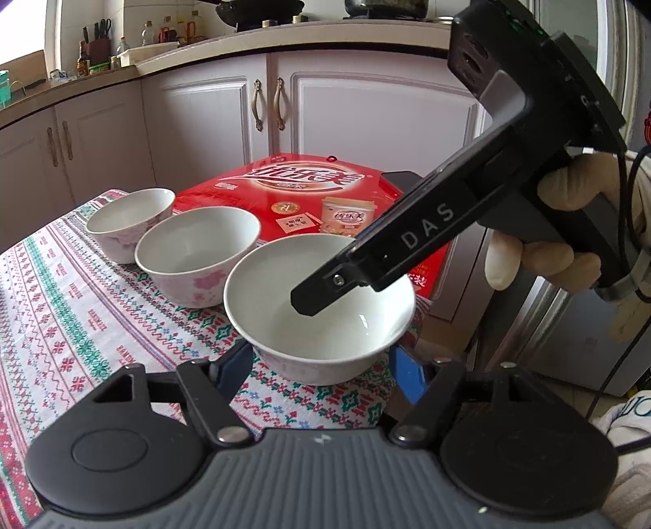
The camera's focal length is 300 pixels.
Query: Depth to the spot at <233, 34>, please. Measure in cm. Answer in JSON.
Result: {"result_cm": 57}
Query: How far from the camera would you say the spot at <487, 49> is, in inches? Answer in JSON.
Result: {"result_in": 3}
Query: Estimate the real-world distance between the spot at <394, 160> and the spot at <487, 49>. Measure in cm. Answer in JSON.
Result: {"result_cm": 60}
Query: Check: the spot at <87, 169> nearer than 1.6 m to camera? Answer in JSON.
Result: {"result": true}
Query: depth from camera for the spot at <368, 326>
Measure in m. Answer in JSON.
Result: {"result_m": 0.19}
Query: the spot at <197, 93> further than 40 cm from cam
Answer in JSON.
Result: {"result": true}
